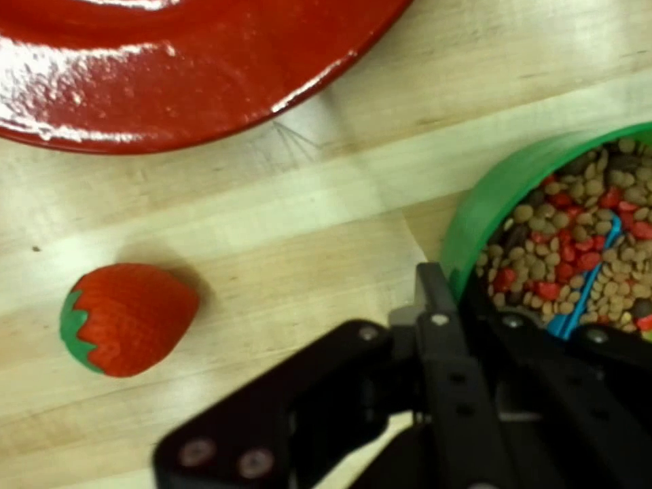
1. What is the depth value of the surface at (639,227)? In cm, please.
18.5cm.
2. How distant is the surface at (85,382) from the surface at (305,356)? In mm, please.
191mm.
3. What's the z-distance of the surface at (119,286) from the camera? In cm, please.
19.8cm.
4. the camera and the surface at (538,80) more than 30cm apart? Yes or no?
No.
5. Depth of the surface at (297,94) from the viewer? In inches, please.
6.5in.
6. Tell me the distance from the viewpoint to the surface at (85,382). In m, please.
0.256m.
